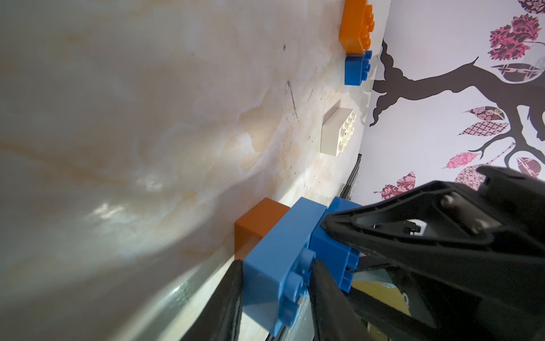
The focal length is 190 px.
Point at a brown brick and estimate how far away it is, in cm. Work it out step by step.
Location: (260, 224)
Endpoints: (234, 245), (275, 201)
Span in pixels = √((275 - 234)² + (245 - 201)²) = 60 px
Real span ≈ 3.3 cm
Depth = focal length × real span / span in pixels = 190 × 3.3 / 60 = 10.4 cm
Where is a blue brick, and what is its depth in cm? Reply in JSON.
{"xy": [274, 257], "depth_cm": 8.2}
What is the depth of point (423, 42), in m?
0.502
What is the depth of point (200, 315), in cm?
6.2
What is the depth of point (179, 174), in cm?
6.6
